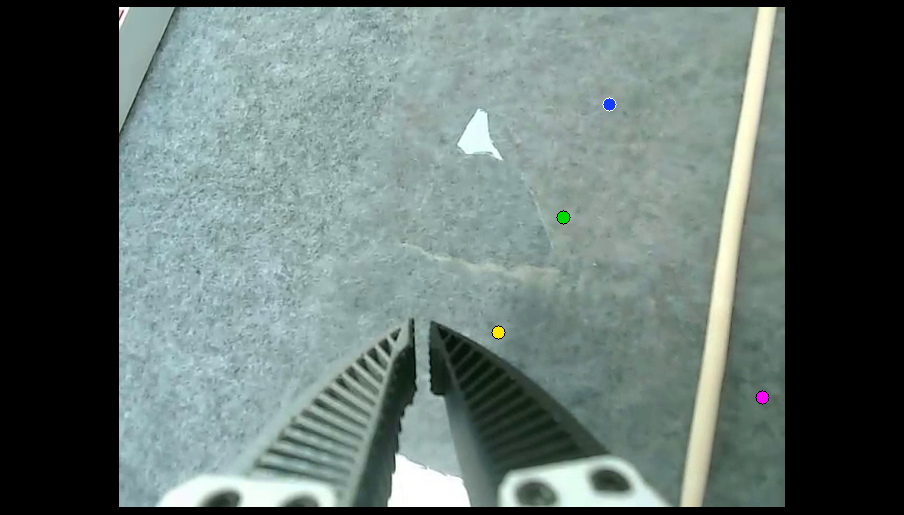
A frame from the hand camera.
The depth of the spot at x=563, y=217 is 0.172 m.
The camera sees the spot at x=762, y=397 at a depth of 0.142 m.
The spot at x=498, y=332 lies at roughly 0.168 m from the camera.
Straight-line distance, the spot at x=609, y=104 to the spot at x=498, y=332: 0.096 m.
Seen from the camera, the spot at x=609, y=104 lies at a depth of 0.179 m.
